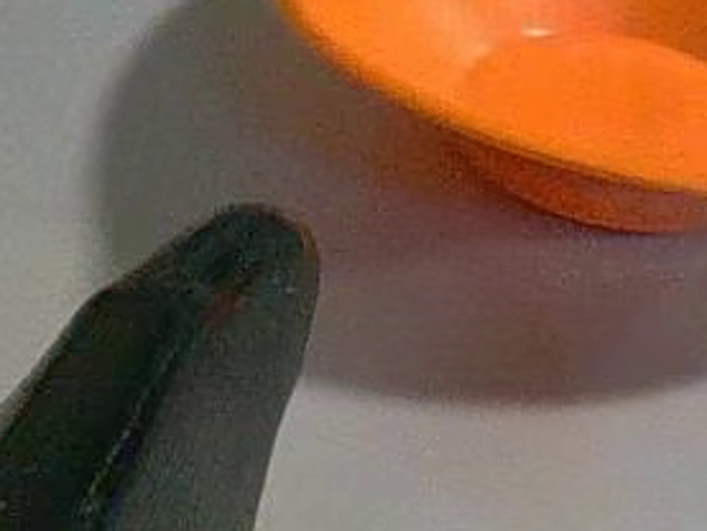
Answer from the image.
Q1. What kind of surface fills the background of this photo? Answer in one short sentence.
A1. It is a plain, smooth, light grey or whitish surface.

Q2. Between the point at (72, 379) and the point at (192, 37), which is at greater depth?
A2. The point at (192, 37) is further.

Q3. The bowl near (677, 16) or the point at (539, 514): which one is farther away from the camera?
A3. The bowl near (677, 16), by depth.

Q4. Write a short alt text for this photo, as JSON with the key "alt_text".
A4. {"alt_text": "A dark gripper finger near an orange bowl that casts a shadow on a pale surface"}

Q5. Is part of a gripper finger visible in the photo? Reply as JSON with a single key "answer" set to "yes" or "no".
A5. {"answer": "yes"}

